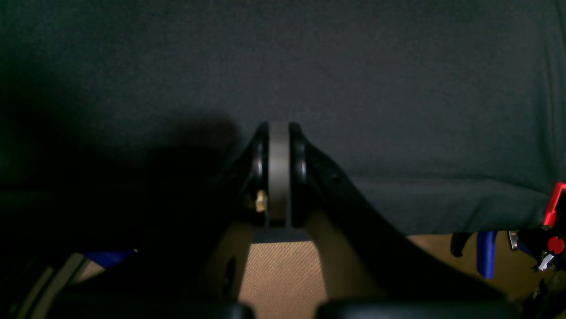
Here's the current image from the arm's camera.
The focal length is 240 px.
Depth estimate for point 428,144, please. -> 20.4 centimetres.
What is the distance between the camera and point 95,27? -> 12.1 centimetres.
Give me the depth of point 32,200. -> 13.4 centimetres.
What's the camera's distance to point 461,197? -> 23.1 centimetres.
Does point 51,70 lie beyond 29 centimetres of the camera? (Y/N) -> N.
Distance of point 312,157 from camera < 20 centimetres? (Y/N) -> Y.
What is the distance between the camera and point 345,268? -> 6.2 centimetres.
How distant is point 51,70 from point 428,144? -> 25.6 centimetres.
